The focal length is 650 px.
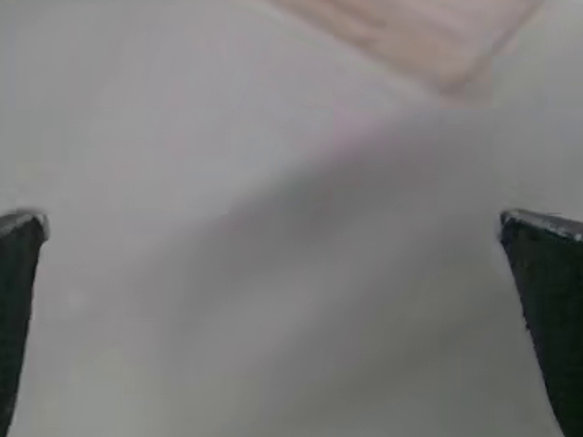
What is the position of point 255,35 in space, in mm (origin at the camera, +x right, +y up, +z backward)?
(-12, 63, -220)

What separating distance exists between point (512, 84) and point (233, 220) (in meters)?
0.089

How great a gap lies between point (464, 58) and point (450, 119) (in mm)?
23

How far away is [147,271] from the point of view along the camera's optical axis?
0.597ft

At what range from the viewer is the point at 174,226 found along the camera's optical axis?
0.189m

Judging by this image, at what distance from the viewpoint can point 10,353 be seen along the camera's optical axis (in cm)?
8.3

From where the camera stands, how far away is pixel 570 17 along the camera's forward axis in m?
0.200

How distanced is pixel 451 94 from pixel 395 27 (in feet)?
0.107

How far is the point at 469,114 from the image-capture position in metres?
0.191

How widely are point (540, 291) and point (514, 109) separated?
0.106 m

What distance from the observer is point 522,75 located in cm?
19.4

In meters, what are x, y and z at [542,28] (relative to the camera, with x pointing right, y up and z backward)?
(0.074, 0.057, -0.200)

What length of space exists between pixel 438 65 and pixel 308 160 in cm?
5.0

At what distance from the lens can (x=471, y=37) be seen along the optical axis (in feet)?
0.667

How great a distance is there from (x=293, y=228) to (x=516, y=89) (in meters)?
0.076

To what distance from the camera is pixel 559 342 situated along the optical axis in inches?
3.57

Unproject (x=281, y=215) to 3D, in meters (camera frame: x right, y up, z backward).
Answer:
(-0.003, 0.001, -0.185)

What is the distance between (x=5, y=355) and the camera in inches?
3.20
